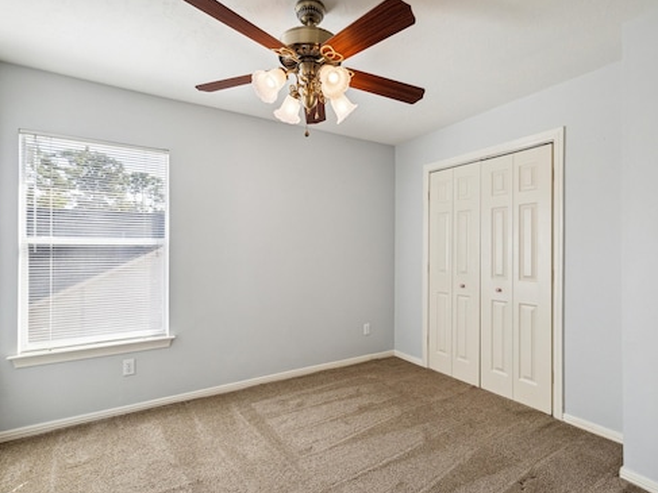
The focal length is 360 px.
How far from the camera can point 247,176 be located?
11.2ft

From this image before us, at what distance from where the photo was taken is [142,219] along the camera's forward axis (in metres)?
2.98

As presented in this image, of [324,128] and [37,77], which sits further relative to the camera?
[324,128]

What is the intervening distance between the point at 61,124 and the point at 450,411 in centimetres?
359

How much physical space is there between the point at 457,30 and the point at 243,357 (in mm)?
3018

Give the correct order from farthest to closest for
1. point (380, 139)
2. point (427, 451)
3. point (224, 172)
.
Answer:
point (380, 139), point (224, 172), point (427, 451)

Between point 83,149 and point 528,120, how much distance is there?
3.43 meters

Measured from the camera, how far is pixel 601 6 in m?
1.80

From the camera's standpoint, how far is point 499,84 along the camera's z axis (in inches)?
106

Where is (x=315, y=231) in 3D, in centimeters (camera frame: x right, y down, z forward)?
(-13, -15, 379)

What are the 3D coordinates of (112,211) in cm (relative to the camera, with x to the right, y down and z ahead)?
(-163, -27, 286)

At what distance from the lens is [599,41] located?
6.91 feet

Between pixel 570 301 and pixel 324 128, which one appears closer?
pixel 570 301

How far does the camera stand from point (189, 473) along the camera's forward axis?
2127 millimetres

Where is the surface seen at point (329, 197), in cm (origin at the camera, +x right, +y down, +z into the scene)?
(1, -52, 388)

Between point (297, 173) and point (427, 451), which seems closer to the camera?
point (427, 451)

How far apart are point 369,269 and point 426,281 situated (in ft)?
2.14

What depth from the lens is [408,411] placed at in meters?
2.83

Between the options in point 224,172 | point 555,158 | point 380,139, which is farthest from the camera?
point 380,139

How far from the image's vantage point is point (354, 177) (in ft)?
13.3

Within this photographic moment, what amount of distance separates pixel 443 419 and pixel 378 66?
258 cm

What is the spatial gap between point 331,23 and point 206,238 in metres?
1.98

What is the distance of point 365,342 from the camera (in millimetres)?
4112
